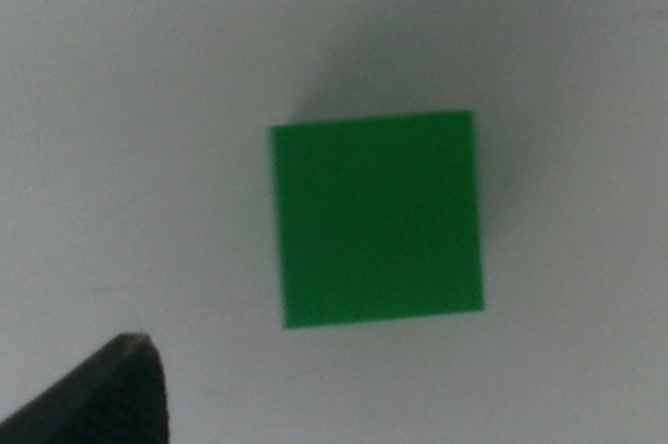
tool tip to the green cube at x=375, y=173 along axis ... 10.2 centimeters
